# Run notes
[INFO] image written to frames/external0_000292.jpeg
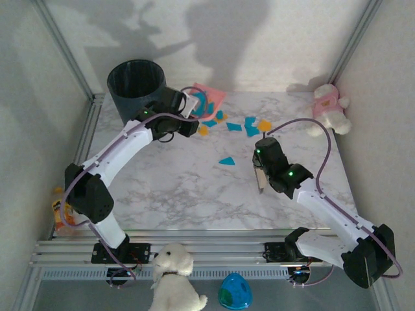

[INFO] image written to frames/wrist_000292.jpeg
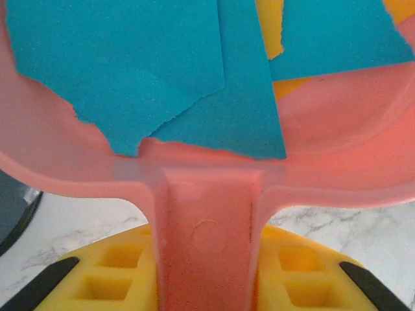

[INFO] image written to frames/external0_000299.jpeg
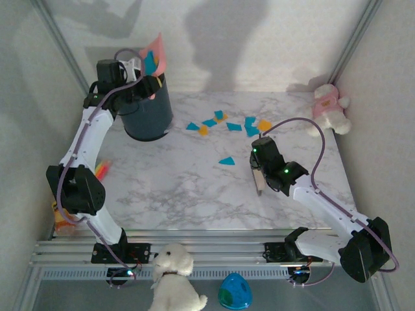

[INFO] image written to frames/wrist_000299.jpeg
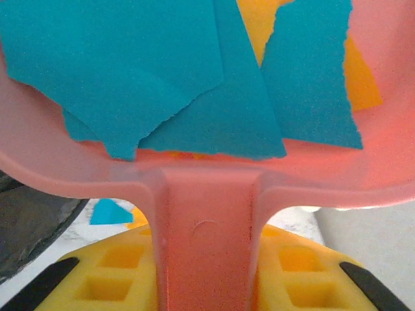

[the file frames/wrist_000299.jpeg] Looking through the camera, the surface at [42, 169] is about 63 mm away.
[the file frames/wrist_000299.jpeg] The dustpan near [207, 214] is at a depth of 61 mm.
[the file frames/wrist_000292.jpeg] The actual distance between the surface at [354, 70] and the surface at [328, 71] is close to 8 mm.
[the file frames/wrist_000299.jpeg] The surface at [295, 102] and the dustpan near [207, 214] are 42 mm apart.
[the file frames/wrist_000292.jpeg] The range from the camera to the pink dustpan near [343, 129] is 77 mm.
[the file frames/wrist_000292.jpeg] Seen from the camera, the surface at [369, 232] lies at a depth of 320 mm.
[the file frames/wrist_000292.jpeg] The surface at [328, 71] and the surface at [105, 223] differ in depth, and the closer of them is the surface at [328, 71].
